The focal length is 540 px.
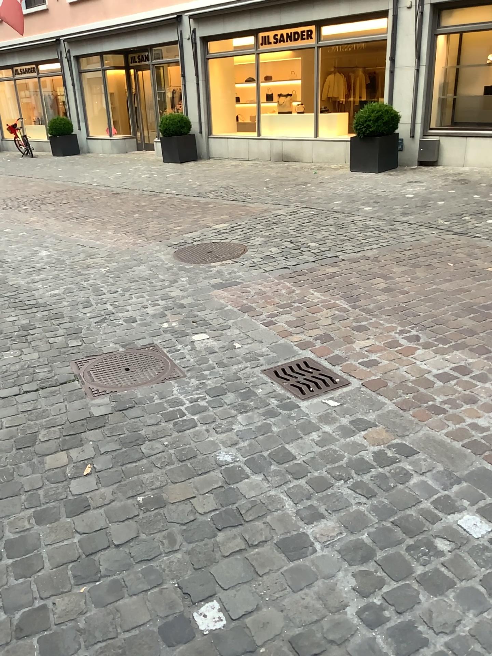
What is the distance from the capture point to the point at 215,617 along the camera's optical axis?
4.90 feet

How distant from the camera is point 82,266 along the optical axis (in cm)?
495

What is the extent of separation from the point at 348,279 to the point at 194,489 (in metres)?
2.61

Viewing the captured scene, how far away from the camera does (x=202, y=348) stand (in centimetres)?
323

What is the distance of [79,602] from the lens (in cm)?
155

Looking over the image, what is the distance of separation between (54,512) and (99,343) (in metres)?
1.54

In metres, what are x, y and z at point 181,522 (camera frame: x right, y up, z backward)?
(-0.21, -0.68, -1.84)

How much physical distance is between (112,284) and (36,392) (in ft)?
5.94

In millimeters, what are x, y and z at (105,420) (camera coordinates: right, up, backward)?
(-638, -454, -2484)

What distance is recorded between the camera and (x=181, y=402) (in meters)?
2.63

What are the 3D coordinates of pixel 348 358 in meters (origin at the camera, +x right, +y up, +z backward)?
(0.57, -0.21, -3.00)

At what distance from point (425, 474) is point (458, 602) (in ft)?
1.82

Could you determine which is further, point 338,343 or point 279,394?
point 338,343

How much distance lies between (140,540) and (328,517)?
2.05 ft

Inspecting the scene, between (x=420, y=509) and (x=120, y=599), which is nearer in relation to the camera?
(x=120, y=599)

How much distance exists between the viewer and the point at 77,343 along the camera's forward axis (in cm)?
334

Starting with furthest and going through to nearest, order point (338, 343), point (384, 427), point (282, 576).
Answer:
point (338, 343) → point (384, 427) → point (282, 576)

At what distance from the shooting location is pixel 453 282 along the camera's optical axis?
4.03 metres

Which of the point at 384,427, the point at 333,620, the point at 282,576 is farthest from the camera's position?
the point at 384,427

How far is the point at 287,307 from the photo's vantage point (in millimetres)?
3795

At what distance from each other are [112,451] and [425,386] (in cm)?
149

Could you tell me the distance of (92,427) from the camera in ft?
7.95
